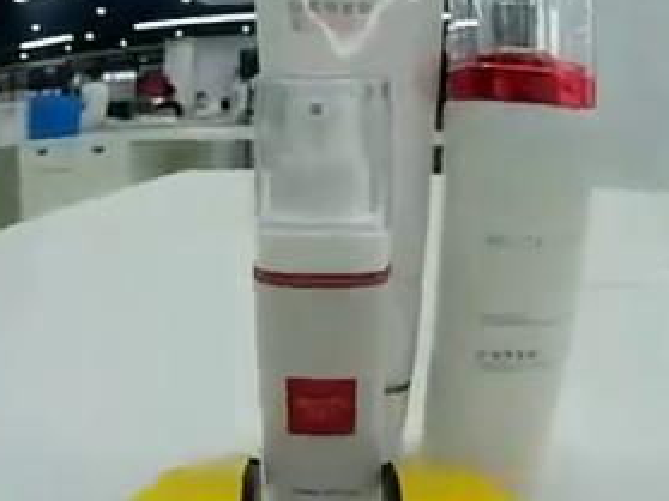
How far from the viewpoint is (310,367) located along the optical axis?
0.11 meters

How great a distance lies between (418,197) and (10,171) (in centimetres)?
347.1

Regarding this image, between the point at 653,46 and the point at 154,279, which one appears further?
the point at 653,46

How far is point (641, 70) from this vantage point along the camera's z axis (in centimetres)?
211.9

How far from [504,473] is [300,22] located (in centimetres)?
14.7

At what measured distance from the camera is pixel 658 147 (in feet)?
7.22

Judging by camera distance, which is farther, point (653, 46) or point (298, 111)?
point (653, 46)

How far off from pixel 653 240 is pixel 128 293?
51.8cm

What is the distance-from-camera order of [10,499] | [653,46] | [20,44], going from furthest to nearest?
[20,44] > [653,46] > [10,499]

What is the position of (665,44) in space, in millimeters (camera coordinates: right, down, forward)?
(1720, -1054, 2057)

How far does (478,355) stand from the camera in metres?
0.14

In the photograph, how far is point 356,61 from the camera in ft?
0.41

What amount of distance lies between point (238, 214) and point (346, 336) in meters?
0.49

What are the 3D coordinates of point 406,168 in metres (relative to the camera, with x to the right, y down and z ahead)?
(0.019, -0.021, 0.129)

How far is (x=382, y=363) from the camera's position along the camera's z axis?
10.9cm

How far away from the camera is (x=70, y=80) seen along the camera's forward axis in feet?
14.24

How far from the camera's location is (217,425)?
0.19 meters

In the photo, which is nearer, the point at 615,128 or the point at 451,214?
the point at 451,214

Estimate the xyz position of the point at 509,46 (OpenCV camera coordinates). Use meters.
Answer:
(0.045, -0.052, 0.117)

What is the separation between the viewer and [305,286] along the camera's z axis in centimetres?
10.4

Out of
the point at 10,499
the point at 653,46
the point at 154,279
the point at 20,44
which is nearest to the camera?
the point at 10,499

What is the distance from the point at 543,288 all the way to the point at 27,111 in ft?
9.67

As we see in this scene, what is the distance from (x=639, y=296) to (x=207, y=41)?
475.3 centimetres
